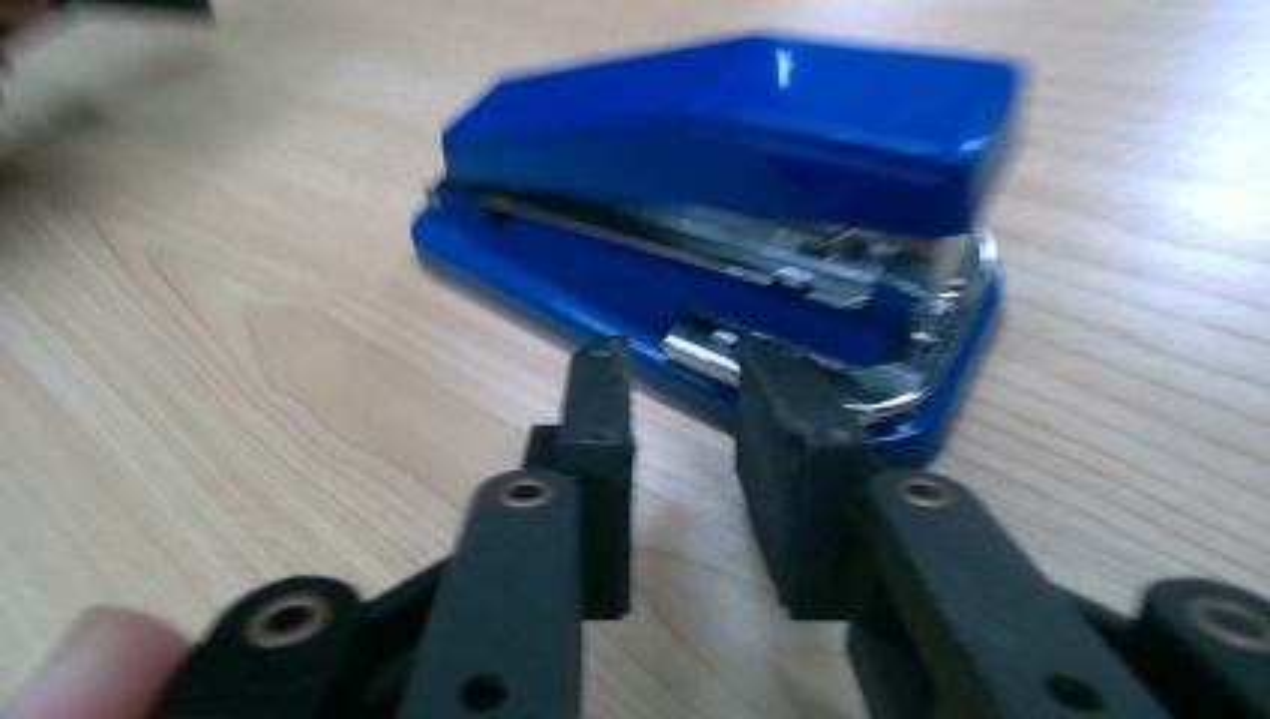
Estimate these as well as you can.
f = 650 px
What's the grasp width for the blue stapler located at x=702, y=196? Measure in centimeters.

6.0 cm

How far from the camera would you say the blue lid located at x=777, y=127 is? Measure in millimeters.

81 mm

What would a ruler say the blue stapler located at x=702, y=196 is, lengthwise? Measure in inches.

5.1 in

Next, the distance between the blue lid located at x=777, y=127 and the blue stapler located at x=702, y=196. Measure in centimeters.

1.8 cm

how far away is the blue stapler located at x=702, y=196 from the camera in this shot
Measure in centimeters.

9.7 cm

